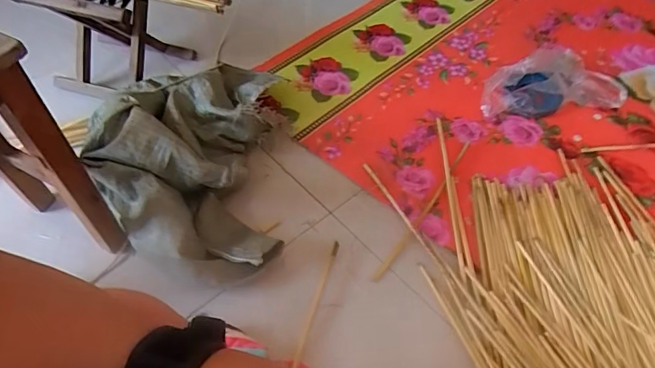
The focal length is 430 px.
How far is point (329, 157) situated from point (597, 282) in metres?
0.618

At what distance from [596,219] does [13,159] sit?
1.120m

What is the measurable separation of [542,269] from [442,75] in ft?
1.983

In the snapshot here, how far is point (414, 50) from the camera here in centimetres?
125.3

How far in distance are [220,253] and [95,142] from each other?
1.071 feet

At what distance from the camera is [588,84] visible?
1107 mm

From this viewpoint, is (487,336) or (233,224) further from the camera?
(233,224)

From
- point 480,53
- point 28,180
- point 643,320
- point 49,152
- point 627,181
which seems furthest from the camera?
point 480,53

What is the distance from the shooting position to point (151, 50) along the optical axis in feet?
4.030

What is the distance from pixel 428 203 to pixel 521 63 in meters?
0.474

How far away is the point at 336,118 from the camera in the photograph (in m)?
1.085

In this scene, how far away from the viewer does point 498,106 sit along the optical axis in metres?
1.080

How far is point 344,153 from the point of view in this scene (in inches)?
41.06

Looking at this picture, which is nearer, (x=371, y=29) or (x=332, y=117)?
(x=332, y=117)

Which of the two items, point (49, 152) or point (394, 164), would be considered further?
point (394, 164)

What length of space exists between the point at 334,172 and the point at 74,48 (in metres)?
0.777

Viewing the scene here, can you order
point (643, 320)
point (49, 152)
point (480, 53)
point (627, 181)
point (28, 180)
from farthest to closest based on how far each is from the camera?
point (480, 53) > point (627, 181) > point (28, 180) > point (643, 320) > point (49, 152)

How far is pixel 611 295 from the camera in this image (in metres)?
0.774

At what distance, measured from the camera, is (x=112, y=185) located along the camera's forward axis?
2.820 ft

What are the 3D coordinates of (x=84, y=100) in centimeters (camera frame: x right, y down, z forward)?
(-60.1, -20.6, 111.3)

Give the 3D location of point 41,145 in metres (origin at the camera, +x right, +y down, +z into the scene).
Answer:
(-0.391, -0.052, 0.614)

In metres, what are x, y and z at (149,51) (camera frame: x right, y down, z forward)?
(-0.488, -0.361, 1.230)

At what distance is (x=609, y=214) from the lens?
891 mm
